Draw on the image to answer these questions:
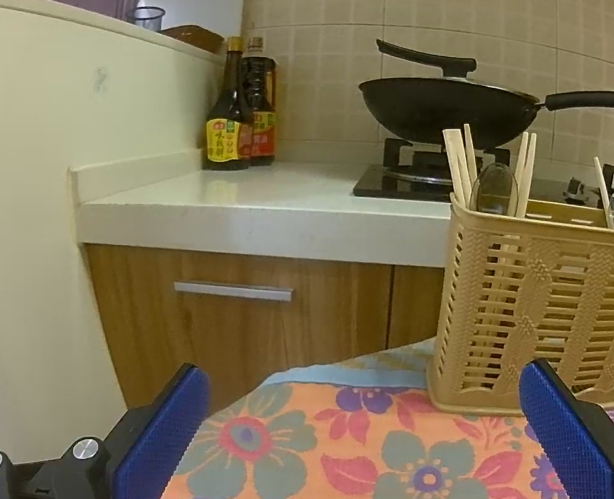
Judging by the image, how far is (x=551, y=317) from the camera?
20.9 centimetres

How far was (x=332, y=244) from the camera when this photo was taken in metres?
0.38

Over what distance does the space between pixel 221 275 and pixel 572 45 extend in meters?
1.00

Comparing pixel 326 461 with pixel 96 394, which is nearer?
pixel 326 461

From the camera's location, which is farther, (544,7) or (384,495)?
(544,7)

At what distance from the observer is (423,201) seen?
43.6 cm

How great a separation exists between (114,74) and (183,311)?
0.36m

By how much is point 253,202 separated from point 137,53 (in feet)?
1.18

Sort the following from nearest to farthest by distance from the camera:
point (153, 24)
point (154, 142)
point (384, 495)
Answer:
point (384, 495)
point (154, 142)
point (153, 24)

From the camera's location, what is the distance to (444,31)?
804mm

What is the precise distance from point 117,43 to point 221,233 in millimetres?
352

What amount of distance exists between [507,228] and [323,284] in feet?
0.79

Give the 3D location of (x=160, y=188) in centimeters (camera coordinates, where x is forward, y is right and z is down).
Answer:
(54.7, -22.1, -9.1)

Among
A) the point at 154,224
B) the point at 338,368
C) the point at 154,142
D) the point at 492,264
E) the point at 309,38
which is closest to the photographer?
the point at 492,264

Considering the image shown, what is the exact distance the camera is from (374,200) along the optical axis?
0.43m

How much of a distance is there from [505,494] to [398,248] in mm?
247

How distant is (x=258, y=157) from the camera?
83.4 cm

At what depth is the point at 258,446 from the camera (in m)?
0.22

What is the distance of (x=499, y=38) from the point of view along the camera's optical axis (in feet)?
2.54

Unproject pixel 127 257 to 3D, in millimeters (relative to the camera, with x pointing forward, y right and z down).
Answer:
(453, -228, 8)

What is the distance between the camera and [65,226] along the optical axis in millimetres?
431

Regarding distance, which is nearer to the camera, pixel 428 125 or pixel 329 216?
pixel 329 216

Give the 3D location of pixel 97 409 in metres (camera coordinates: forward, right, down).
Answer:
(0.484, -0.322, 0.230)
